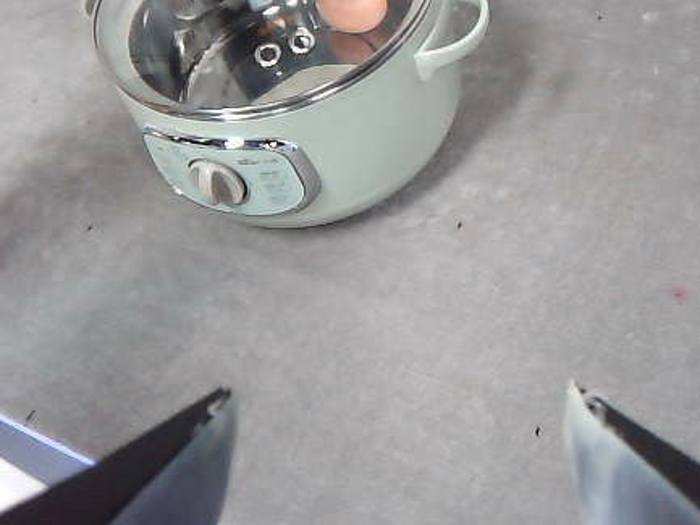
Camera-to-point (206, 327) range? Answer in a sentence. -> Seen from the camera, point (206, 327) lies at a depth of 53 cm.
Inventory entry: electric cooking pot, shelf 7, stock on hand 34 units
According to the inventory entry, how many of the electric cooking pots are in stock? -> 34 units
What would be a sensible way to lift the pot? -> By its side handles
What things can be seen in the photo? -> A pale green electric pot with a dial, a rounded orange-brown object in it, a grey surface and two gripper fingers.
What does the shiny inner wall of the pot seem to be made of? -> Metal
